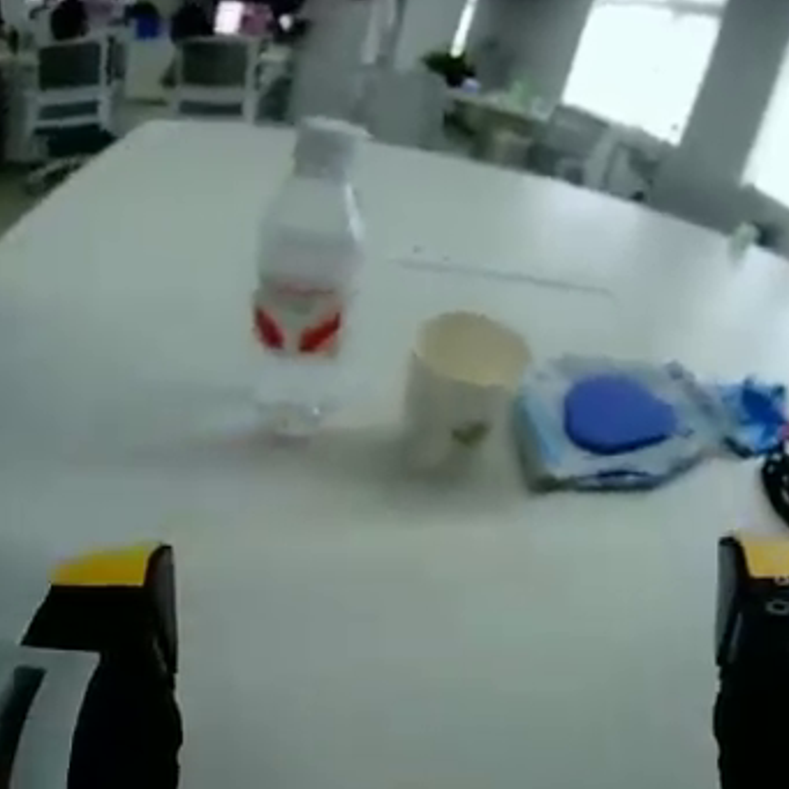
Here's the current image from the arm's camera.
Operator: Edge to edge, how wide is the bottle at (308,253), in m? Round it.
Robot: 0.05 m
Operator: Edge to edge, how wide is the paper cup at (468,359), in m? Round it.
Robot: 0.05 m
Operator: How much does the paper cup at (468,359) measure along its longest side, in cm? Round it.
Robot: 9 cm
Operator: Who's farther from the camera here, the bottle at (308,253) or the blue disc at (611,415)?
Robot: the blue disc
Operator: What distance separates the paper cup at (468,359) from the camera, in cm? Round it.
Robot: 26 cm
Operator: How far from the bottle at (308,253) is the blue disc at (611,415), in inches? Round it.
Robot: 10 in
